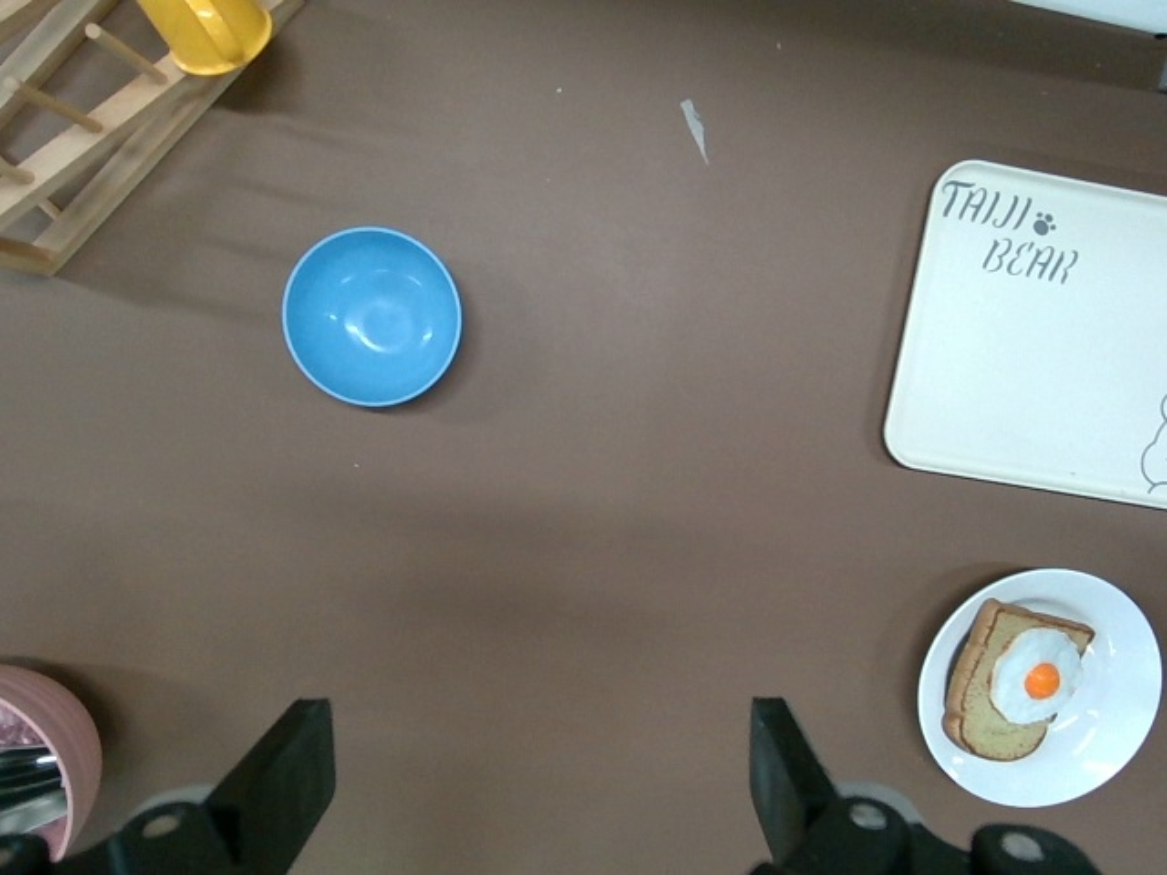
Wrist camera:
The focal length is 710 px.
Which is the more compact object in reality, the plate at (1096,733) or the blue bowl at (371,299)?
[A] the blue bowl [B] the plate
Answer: A
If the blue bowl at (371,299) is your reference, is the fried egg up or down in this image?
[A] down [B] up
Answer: A
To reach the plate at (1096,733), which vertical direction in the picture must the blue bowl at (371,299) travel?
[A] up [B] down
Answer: B
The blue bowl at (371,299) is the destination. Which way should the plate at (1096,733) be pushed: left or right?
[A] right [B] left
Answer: B
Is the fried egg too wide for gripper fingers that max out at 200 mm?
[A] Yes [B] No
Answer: B
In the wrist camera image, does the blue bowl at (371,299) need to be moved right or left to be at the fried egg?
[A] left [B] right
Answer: B
